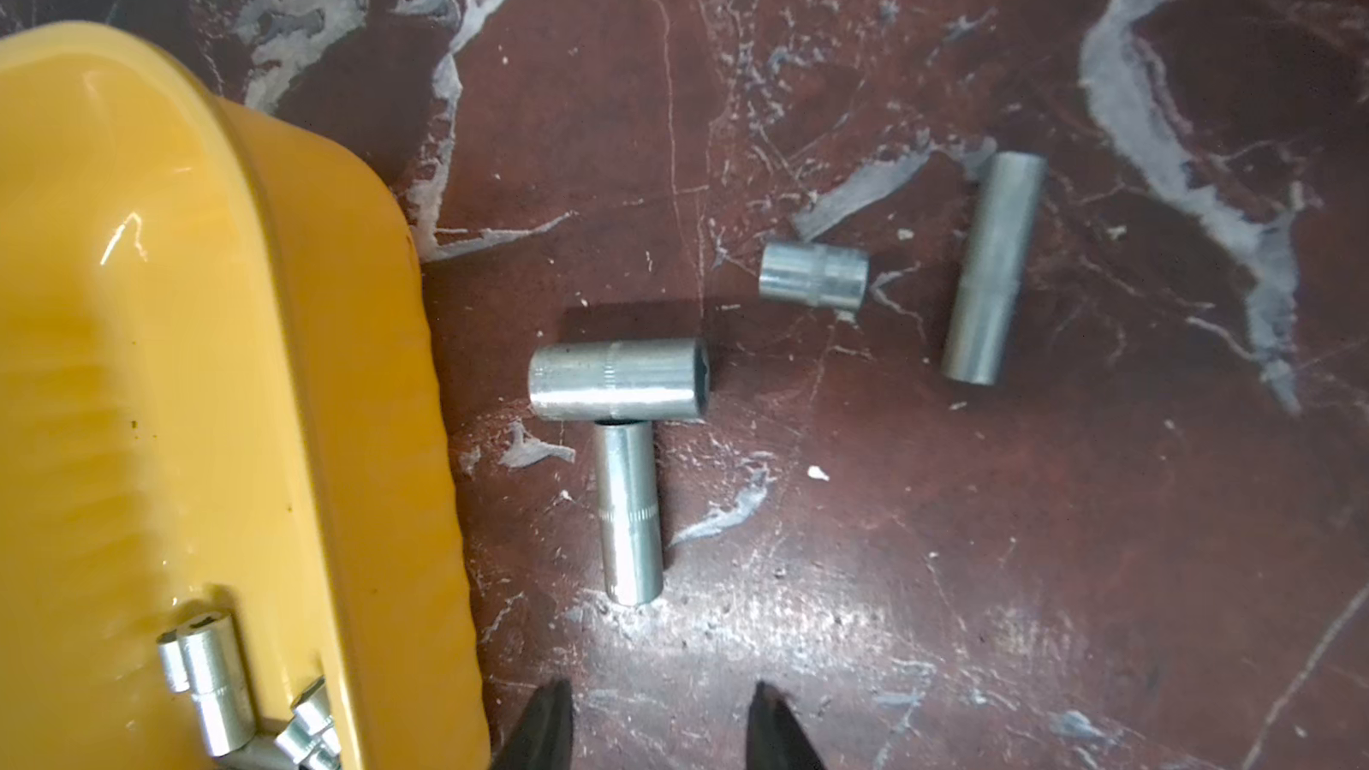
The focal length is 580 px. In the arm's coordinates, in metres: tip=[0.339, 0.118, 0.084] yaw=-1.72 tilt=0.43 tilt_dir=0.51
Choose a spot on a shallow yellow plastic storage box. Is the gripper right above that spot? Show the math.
Shallow yellow plastic storage box: pixel (143, 384)
Going straight down, the gripper lands at: (726, 540)
Error right in the picture ≈ -0.224 m
Error up in the picture ≈ 0.033 m
Picture right, in the arm's axes = (cos(yaw), sin(yaw)) = (cos(-1.72), sin(-1.72)) = (-0.149, -0.989)
Picture up, in the arm's axes = (-sin(yaw), cos(yaw)) = (0.989, -0.149)
Move = error right · picture right + error up · picture up = -0.224 · (-0.149, -0.989) + 0.033 · (0.989, -0.149) = (0.066, 0.217) m
Target = tip + move = (0.339, 0.118) + (0.066, 0.217) = (0.405, 0.335) m
Distance to move = √(0.066² + 0.217²) = 0.227 m
Lined up (within 0.02 m)? 0.227 ≥ 0.02, so no
